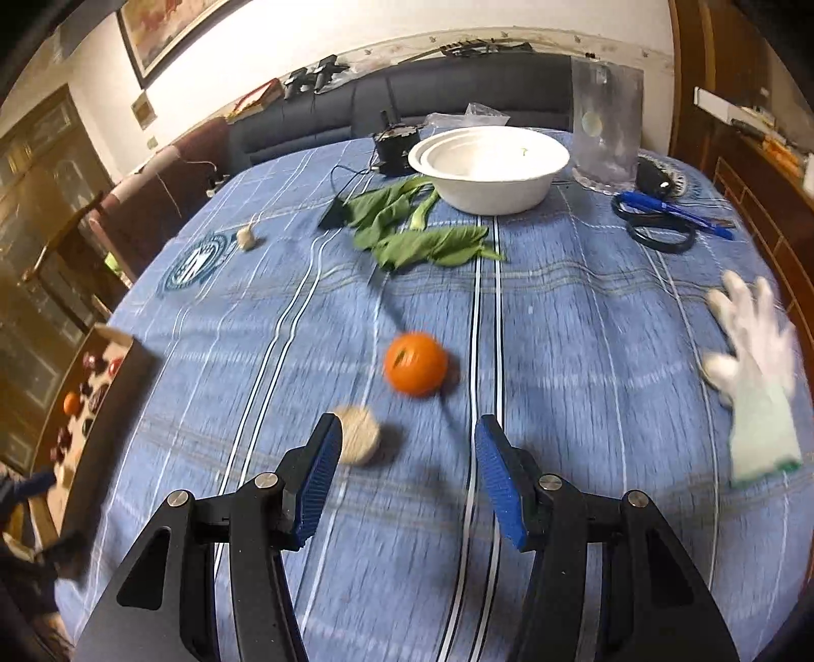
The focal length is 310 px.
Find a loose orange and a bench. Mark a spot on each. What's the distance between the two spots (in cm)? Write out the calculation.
Loose orange: pixel (415, 363), depth ≈ 15.4 cm
Bench: pixel (475, 85), depth ≈ 78.6 cm
Difference in the image plane ≈ 91.1 cm
Depth difference = 78.6 - 15.4 = 63.2 cm
Straight-line distance = sqrt(difference in the image plane^2 + depth difference^2) = sqrt(91.1^2 + 63.2^2) = 110.9 cm
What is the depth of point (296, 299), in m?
0.244
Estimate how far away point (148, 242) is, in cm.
105.3
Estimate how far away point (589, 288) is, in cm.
18.1
